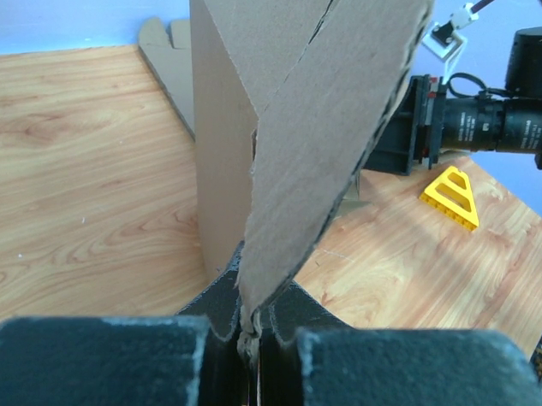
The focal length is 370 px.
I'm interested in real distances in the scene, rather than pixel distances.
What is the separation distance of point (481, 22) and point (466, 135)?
1.486 ft

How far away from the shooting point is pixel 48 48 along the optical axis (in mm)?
520

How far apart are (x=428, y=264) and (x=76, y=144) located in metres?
0.47

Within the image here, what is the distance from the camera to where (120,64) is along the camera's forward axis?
551 millimetres

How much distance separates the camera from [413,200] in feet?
1.90

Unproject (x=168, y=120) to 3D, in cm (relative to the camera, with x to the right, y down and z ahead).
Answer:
(-14.2, -11.5, 50.7)

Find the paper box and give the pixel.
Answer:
(301, 126)

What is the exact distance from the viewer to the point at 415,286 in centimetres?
46.6

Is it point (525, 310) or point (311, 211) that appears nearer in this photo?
point (311, 211)

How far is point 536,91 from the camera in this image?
352mm

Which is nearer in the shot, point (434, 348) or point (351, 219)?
point (434, 348)

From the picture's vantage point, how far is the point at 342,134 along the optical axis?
0.07 m

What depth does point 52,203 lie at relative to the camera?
1.206ft

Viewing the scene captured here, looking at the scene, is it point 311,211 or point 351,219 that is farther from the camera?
point 351,219

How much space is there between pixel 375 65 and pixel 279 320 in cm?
5.1

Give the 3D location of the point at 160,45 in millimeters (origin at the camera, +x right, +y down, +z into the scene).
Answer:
(-180, -256, 595)

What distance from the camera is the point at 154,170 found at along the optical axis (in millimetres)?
442

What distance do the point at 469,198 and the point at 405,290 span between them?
0.810 ft
